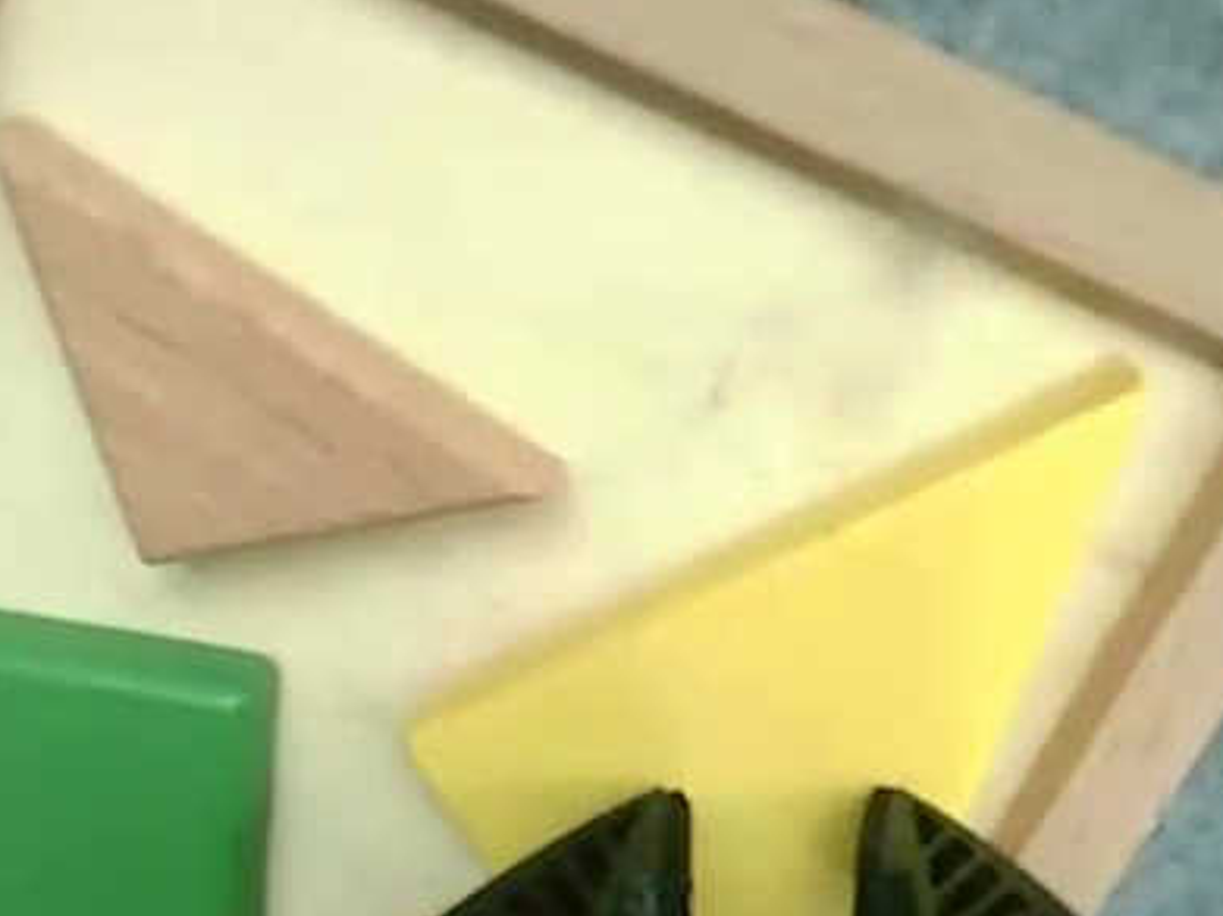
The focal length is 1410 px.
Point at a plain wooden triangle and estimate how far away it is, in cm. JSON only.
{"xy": [252, 418], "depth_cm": 11.1}
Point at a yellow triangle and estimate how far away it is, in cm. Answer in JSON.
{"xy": [851, 654], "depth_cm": 12.0}
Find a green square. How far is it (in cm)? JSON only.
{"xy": [48, 779], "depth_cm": 12.3}
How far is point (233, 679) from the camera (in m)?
0.121
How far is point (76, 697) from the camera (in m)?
0.120
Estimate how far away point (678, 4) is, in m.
0.099
